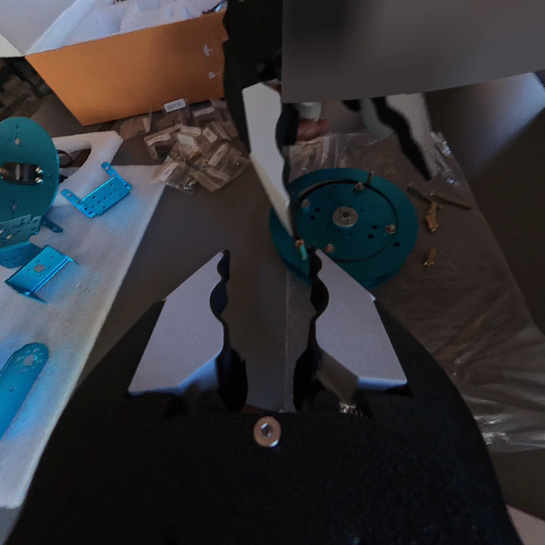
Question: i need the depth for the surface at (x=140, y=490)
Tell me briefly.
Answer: The camera is 0.042 metres from the surface at (x=140, y=490).

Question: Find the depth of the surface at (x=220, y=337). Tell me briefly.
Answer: Roughly 0.076 metres.

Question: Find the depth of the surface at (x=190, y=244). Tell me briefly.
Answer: Roughly 0.227 metres.

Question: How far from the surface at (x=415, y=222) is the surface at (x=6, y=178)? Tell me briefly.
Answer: My estimate is 0.406 metres.

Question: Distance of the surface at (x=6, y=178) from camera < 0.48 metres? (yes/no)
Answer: Yes

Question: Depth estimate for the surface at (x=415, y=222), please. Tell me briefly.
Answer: I'd say 0.181 metres.

